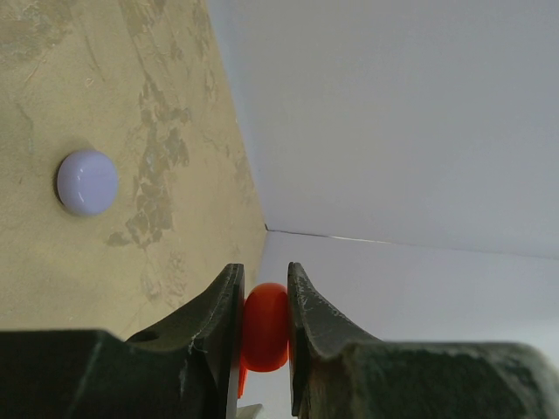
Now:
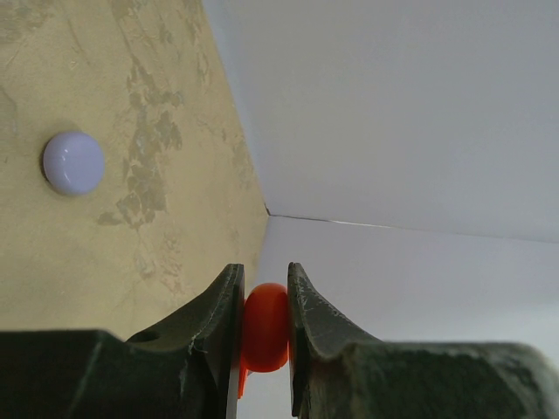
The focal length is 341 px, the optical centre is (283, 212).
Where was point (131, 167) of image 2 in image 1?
[141, 185]
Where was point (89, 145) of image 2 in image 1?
[104, 164]
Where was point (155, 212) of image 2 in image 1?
[162, 231]
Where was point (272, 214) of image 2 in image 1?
[270, 229]
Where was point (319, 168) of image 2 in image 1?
[319, 184]
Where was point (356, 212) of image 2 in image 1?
[355, 228]
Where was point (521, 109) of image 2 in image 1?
[520, 128]
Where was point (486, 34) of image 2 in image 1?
[490, 56]
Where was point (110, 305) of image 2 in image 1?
[117, 330]
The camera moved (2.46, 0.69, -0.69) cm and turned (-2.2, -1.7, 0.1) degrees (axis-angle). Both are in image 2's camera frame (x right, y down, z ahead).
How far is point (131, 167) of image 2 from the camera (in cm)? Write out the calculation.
Same point in image 1: (141, 185)
Lens distortion: small
Without the rotation = (141, 185) rotated by (2.2, 1.7, -0.1) degrees = (152, 172)
Shift in x = 152 - 131 = 21 px
Pixels from centre = 152 - 283 = -131 px
Depth = (focal length * move right - pixels from centre * move ahead) / shift = (341 * 2.46 - (-131) * (-0.69)) / 21 = (838.86 - 90.39) / 21 = 748.47 / 21 = 35.6 cm
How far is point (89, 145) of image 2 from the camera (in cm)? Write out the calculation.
Same point in image 1: (104, 164)
Lens distortion: small
Without the rotation = (104, 164) rotated by (2.2, 1.7, -0.1) degrees = (116, 152)
Shift in x = 116 - 89 = 27 px
Pixels from centre = 116 - 283 = -167 px
Depth = (focal length * move right - pixels from centre * move ahead) / shift = (341 * 2.46 - (-167) * (-0.69)) / 27 = (838.86 - 115.23) / 27 = 723.63 / 27 = 26.8 cm
